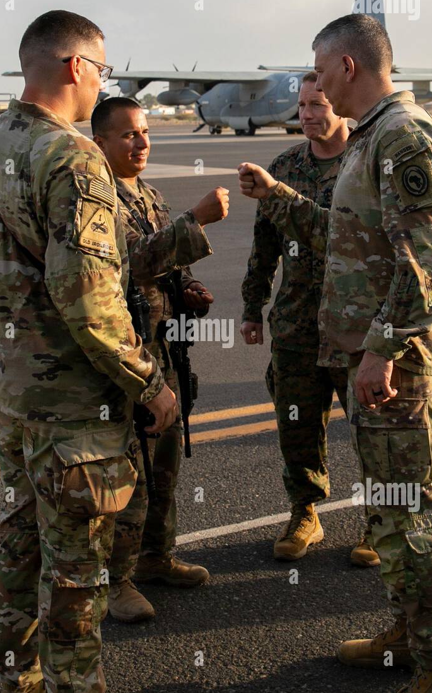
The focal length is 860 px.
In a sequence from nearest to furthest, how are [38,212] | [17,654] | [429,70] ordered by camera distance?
1. [38,212]
2. [17,654]
3. [429,70]

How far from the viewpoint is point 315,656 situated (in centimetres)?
336

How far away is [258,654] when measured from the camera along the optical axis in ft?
11.0

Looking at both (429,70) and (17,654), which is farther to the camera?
(429,70)

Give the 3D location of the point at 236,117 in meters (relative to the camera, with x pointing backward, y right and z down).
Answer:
(-49.41, 1.18, -13.08)

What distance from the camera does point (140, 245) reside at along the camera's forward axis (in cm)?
349

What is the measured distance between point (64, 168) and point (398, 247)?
107 cm

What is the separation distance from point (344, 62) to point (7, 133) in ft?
3.91

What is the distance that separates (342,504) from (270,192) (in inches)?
74.9

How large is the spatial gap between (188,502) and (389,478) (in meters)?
1.99

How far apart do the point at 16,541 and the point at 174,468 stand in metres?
1.23

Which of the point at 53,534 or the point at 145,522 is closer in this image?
the point at 53,534

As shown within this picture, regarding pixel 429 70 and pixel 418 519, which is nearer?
pixel 418 519

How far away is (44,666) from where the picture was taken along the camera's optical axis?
2.66 metres

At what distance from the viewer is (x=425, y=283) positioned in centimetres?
272

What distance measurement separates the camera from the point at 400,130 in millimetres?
2730

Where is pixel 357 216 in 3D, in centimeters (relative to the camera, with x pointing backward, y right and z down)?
(-295, 48, -44)

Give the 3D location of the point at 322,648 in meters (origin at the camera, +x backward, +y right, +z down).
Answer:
(-3.41, 0.42, 1.20)

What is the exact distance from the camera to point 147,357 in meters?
2.68

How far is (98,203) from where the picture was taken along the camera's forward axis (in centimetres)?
244

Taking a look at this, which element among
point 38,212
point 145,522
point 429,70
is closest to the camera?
point 38,212

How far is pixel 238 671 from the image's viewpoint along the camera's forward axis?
3.26 metres

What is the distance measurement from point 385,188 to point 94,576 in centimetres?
153
